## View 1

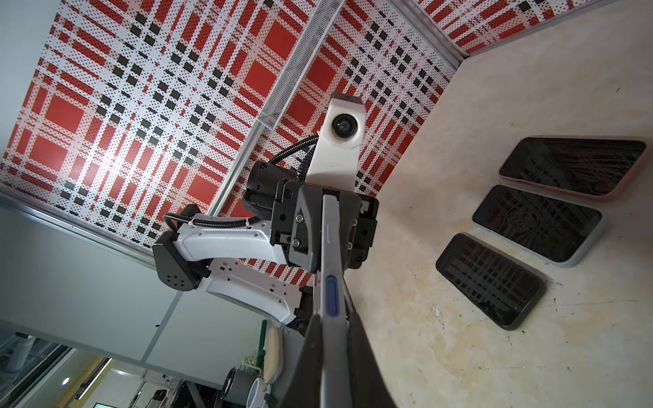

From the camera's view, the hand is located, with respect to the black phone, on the left.
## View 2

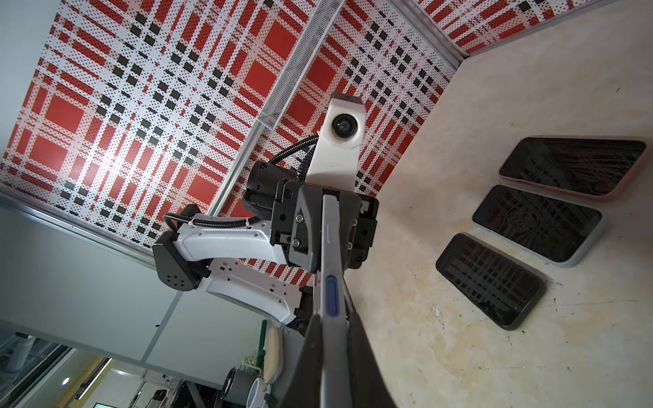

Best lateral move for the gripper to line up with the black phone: right.
